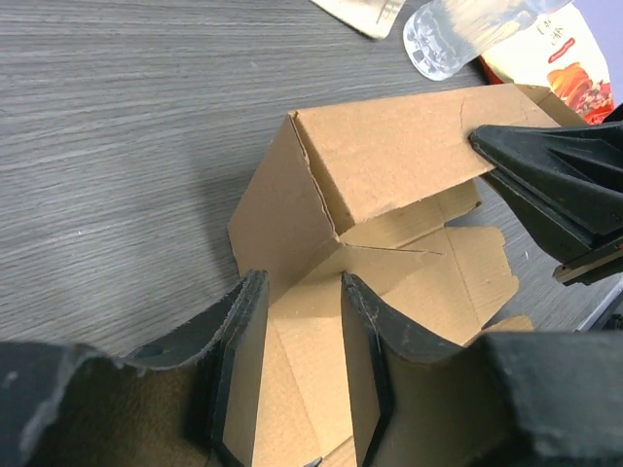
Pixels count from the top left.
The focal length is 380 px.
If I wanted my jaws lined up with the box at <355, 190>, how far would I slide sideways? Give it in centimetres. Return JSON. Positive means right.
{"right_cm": 2.0}
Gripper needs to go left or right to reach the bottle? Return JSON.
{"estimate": "right"}
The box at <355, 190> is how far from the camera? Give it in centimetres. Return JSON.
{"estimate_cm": 14.2}
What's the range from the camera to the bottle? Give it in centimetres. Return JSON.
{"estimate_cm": 30.5}
